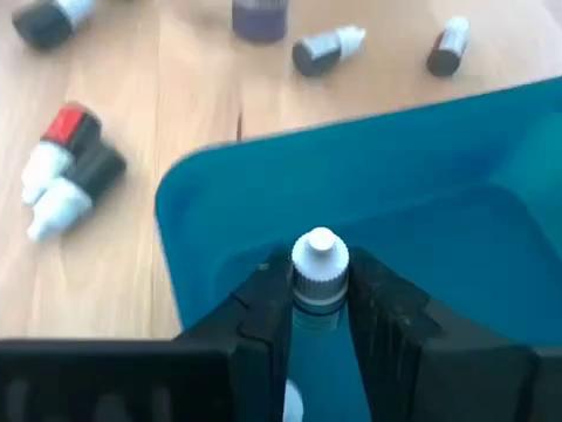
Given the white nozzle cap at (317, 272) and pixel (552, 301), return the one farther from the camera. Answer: Pixel (552, 301)
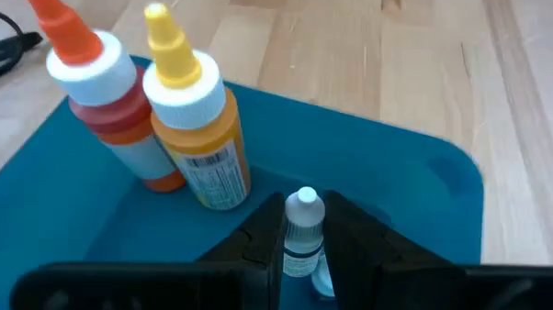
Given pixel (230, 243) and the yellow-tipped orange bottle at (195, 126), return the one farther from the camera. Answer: The yellow-tipped orange bottle at (195, 126)
